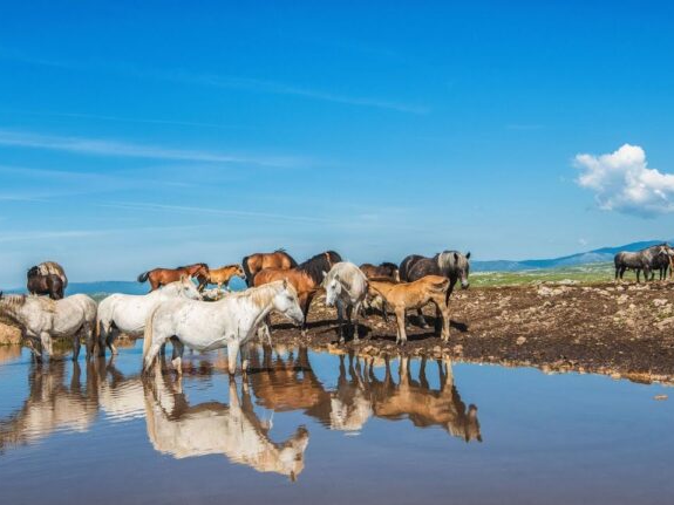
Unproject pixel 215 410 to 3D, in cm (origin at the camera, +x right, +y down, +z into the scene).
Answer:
(-219, 284, 1146)

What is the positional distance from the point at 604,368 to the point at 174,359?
9.75 m

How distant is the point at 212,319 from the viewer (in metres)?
14.3

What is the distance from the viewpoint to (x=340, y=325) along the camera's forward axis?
20.6 metres

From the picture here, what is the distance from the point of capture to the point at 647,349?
50.9 ft

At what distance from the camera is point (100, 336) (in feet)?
63.6

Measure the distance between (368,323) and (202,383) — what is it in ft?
33.9

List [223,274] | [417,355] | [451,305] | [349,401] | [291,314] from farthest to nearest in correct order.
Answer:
[223,274] > [451,305] > [417,355] > [291,314] > [349,401]

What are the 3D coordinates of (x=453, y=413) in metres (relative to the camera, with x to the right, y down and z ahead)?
(1.95, 2.71, 11.04)

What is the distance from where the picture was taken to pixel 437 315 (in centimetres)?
2004

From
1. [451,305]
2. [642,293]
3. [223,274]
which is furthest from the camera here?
[223,274]

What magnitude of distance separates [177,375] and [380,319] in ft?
34.6

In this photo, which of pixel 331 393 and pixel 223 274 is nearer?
pixel 331 393

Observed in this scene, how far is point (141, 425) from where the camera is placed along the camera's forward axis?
1036 cm

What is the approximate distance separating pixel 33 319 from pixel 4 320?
14573mm

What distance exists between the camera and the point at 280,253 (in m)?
31.7

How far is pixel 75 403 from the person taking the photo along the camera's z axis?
40.9ft

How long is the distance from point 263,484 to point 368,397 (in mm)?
5321

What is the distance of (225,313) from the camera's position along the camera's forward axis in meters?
14.4

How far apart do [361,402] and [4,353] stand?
1613cm

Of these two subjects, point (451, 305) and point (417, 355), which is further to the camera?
point (451, 305)

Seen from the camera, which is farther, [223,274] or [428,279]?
[223,274]

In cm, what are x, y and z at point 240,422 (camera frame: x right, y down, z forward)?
(-158, 279, 1053)
